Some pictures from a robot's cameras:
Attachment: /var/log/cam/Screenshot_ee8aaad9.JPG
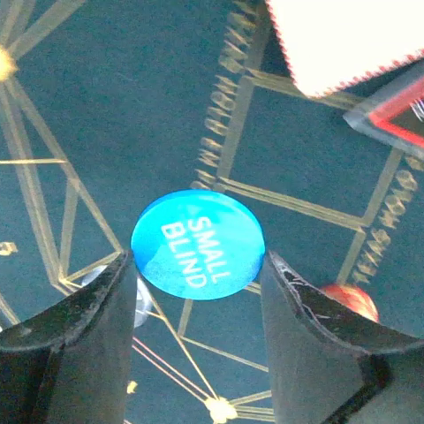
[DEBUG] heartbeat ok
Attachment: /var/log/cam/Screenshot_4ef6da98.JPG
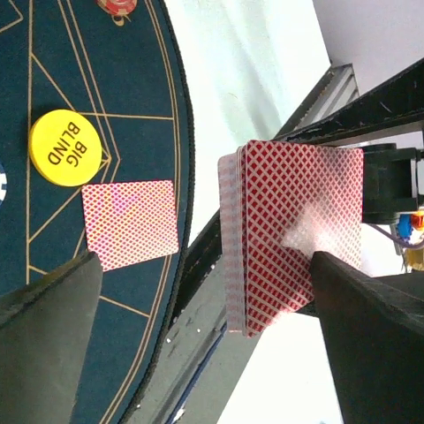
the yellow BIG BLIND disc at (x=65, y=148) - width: 5.0 centimeters
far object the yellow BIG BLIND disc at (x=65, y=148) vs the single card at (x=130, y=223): The single card
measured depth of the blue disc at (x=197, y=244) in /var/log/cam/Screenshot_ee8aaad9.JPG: 13.5 centimeters
